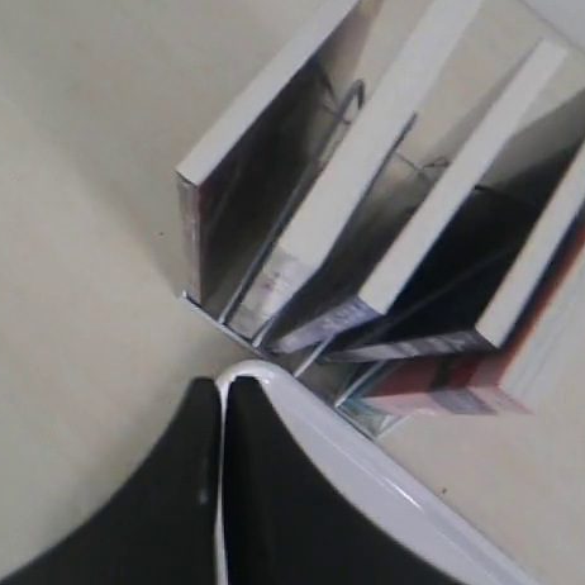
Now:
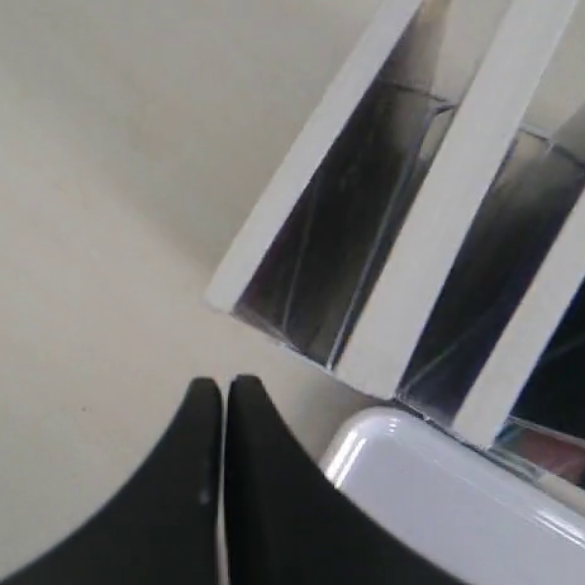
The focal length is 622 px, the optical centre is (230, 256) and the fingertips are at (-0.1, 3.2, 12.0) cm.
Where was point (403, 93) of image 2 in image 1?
[323, 91]
